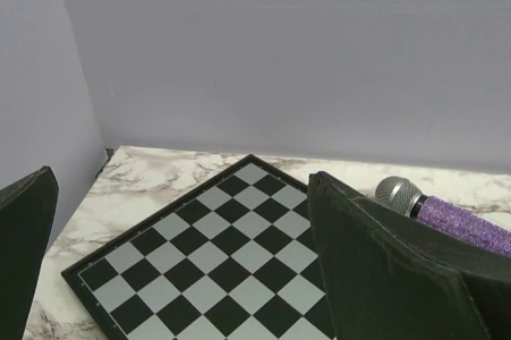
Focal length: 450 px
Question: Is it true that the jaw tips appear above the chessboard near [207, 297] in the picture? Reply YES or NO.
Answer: YES.

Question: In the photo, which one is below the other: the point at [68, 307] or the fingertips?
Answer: The point at [68, 307].

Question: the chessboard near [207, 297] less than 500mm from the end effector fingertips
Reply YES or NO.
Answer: YES.

